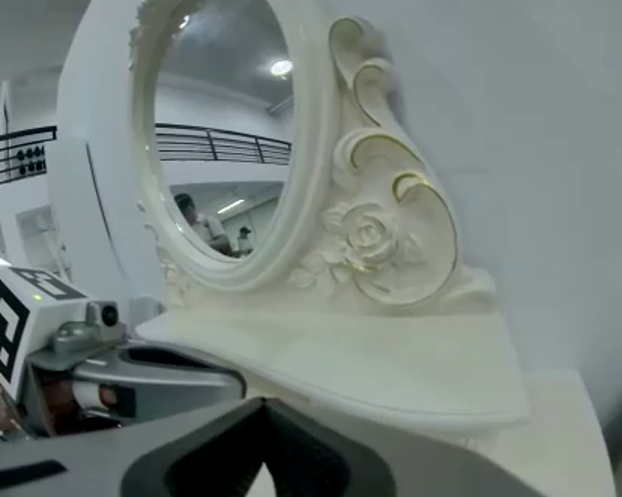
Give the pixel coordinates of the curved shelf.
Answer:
371,350
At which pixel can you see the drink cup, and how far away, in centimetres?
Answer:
This image doesn't seem to have a drink cup in it.
